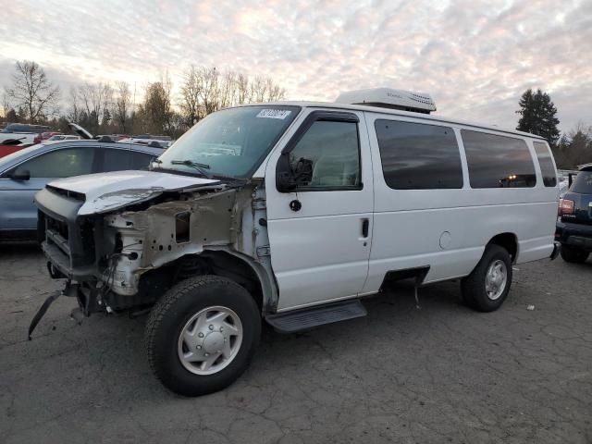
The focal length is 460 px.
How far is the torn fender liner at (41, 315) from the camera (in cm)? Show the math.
Edge pixels: (59, 290), (27, 338)
Real size: about 43.6 cm
Apparent size = sqrt((59 - 27)^2 + (338 - 290)^2) = 58 px
Distance from the camera = focal length * real size / apparent size = 460 * 43.6 / 58 = 345.8 cm
